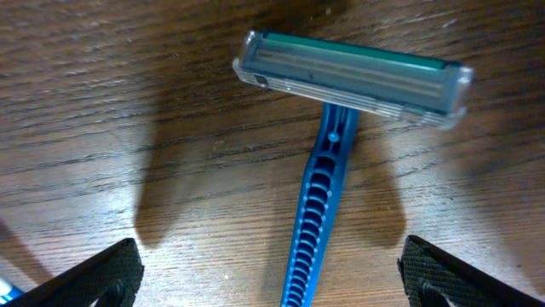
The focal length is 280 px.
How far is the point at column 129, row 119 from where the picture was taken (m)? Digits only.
0.076

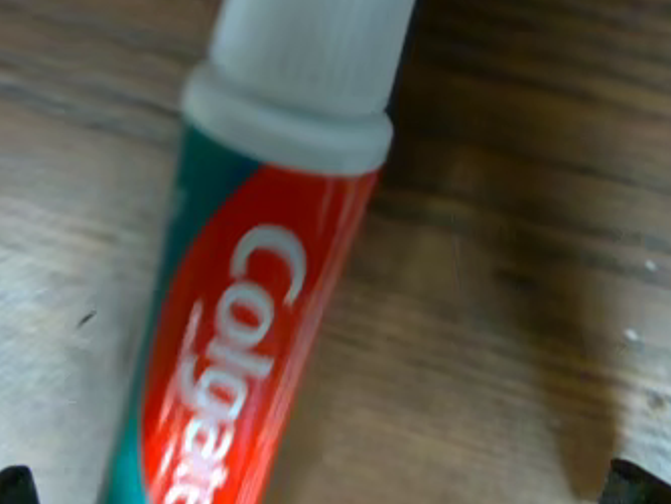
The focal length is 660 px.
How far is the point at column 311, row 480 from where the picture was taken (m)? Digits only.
0.105

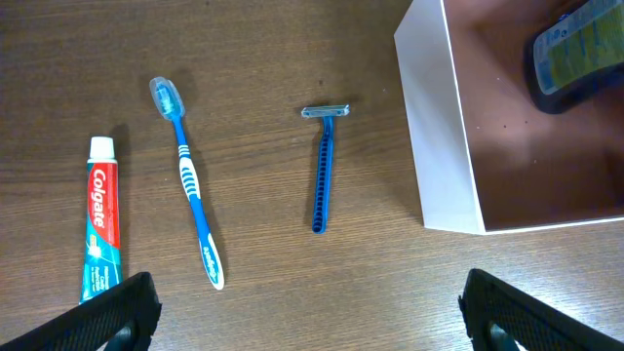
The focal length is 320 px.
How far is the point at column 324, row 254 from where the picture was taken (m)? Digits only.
0.282

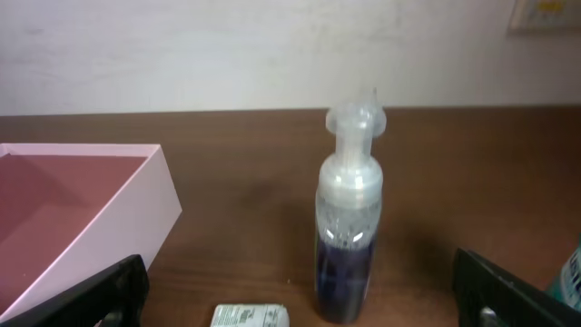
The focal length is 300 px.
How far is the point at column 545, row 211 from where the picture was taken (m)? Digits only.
0.333

